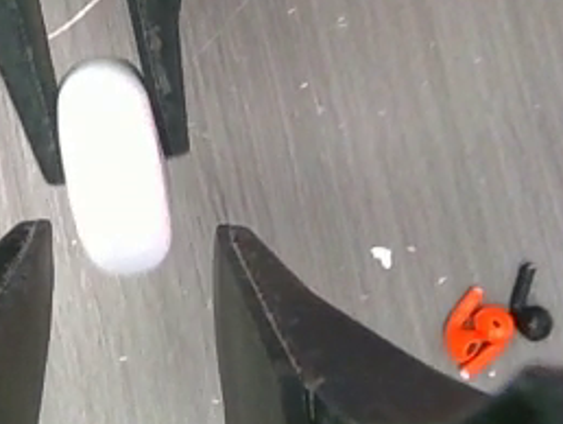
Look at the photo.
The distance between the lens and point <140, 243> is 17.7 centimeters.
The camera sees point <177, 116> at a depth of 18.9 centimeters.
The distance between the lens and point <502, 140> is 39.7 centimeters.
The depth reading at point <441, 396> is 7.9 centimeters.
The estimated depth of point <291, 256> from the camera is 38.6 centimeters.
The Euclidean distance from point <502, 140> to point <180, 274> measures 15.4 centimeters.
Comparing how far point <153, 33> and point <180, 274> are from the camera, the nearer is point <153, 33>.
